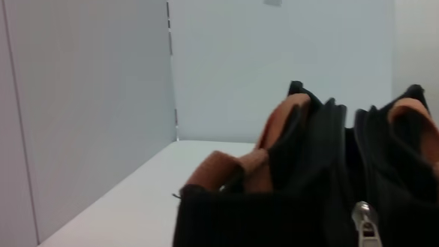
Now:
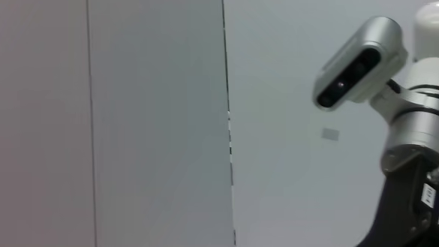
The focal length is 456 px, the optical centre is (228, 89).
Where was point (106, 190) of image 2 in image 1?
[26, 51]
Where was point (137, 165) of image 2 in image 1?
[61, 26]
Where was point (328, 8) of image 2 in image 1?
out of view
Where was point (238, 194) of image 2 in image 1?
[177, 64]
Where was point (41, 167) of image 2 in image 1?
out of view
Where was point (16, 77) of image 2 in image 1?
out of view
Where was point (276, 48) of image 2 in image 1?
out of view
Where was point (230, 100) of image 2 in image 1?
out of view
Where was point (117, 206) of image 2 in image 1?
[41, 70]
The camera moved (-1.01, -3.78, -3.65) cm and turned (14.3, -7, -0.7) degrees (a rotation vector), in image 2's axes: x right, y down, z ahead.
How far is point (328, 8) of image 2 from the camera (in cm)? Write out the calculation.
Match in image 1: out of view, so can't triangulate
Depth by eye ≈ 84.7 cm
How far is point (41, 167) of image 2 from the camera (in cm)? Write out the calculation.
Match in image 1: out of view, so can't triangulate
Depth by eye ≈ 46.6 cm
